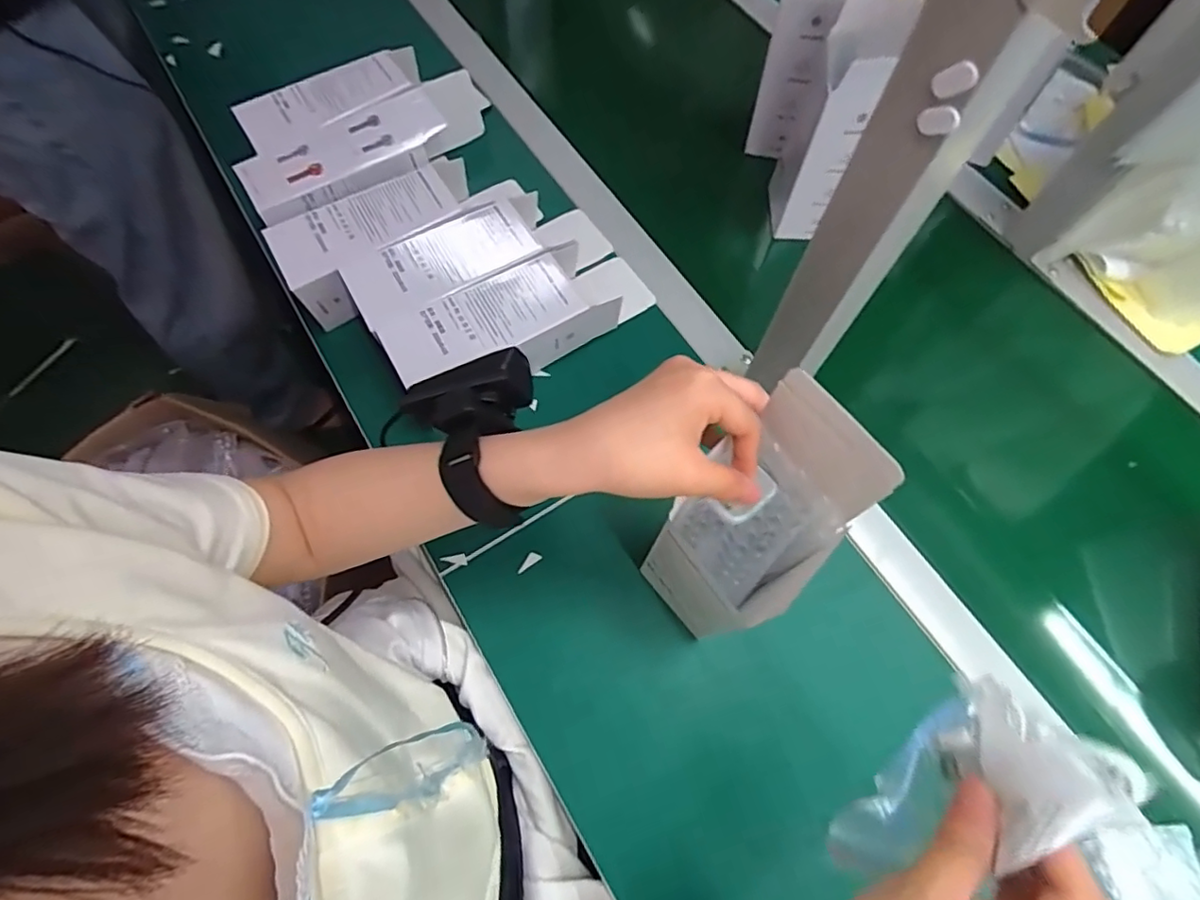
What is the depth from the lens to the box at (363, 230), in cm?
53.9
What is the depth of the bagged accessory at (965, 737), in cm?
22.6
